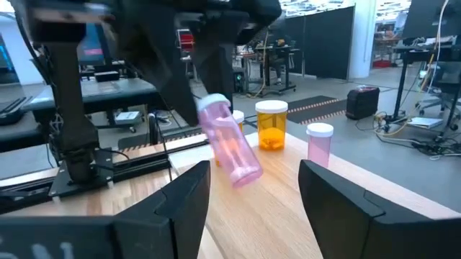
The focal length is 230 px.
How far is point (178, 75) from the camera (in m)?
0.15
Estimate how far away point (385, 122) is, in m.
2.85
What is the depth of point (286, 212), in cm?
21.9
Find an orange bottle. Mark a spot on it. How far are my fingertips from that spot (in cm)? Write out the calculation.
Where the fingertips would meet: pixel (256, 170), depth ≈ 10.9 cm
Orange bottle: pixel (271, 125), depth ≈ 32.9 cm
Ahead = object depth − fingertip depth = 32.9 − 10.9 = 22.0 cm
Right of the fingertips ≈ 4.3 cm
Down from the fingertips ≈ -2.5 cm
Straight-line distance = √(ahead² + right² + down²) = √(22.0² + 4.3² + (-2.5)²) = 22.6 cm
